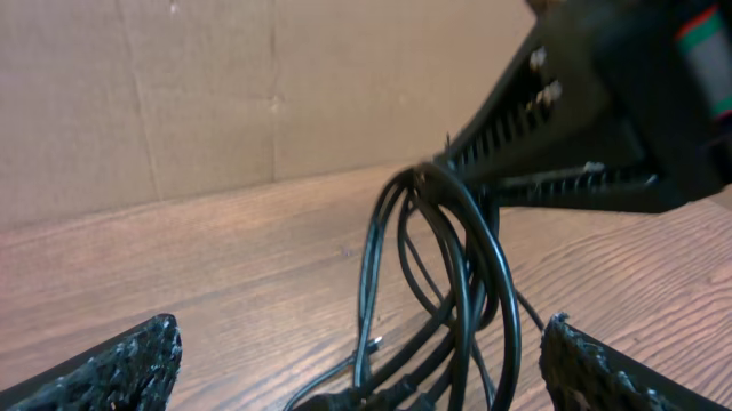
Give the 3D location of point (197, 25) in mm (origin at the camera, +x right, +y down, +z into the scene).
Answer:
(-171, -182, 372)

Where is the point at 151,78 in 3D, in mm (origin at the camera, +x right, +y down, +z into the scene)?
(-222, -132, 380)

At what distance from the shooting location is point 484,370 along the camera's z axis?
1.122ft

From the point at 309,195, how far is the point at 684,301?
49.6 cm

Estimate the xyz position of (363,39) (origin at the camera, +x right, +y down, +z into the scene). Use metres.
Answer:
(-0.005, -0.210, 0.465)

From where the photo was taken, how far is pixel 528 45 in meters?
0.130

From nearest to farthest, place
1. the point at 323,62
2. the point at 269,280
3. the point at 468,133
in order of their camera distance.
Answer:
the point at 468,133
the point at 269,280
the point at 323,62

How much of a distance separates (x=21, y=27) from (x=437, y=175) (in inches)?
15.14

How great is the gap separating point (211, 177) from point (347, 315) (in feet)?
0.841

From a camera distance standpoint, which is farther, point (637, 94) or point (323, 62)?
point (323, 62)

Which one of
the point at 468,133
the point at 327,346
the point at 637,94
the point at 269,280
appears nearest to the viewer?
the point at 637,94

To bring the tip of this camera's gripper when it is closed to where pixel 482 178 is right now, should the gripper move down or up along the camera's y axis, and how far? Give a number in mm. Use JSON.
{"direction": "up", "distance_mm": 43}

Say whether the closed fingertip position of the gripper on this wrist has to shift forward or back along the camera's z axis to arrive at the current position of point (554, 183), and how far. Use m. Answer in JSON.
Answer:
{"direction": "forward", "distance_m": 0.024}

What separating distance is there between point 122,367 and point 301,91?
435 millimetres

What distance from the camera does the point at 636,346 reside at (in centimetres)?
39.3

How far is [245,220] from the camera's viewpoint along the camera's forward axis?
0.454 m

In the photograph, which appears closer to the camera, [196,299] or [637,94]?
[637,94]

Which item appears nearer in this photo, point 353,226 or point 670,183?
point 670,183

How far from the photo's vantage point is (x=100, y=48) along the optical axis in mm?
345

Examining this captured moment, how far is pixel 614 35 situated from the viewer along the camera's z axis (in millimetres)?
77

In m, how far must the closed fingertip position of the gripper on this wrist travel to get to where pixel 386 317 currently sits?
0.292

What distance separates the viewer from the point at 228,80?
0.417 meters

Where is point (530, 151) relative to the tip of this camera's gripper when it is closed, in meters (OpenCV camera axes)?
(0.049, -0.050, 0.015)

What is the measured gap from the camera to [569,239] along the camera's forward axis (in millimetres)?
523

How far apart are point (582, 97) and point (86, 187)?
48.5 cm

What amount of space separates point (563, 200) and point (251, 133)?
41.6 cm

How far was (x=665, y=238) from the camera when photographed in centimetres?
56.2
